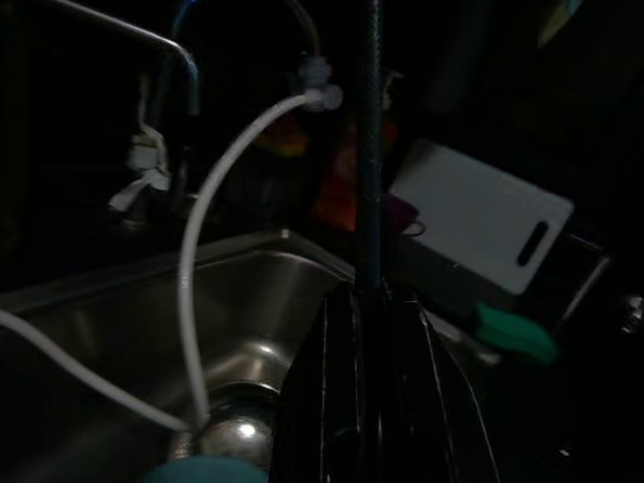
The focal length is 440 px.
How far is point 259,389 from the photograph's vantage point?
0.560 metres

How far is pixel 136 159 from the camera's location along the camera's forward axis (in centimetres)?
47.7

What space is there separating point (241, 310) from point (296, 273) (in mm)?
98

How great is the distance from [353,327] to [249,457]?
48.7 centimetres

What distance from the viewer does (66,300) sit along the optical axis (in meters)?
0.415

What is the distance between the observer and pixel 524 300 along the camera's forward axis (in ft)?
2.517

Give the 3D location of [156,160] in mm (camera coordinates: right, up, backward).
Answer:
(-178, 87, -478)

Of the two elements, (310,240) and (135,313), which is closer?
(135,313)

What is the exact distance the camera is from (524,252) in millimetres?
795

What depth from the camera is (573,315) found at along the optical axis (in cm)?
78.2

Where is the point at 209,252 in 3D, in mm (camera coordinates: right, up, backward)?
(-148, -14, -584)

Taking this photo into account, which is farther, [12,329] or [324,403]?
[12,329]

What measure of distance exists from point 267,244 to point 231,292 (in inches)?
4.11

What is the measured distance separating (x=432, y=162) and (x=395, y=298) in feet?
2.613

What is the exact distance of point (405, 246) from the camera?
2.745 feet

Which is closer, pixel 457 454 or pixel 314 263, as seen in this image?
pixel 457 454

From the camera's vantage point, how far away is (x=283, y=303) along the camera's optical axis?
691 millimetres

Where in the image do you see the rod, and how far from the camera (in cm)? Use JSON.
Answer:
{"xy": [370, 149], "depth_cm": 9.6}
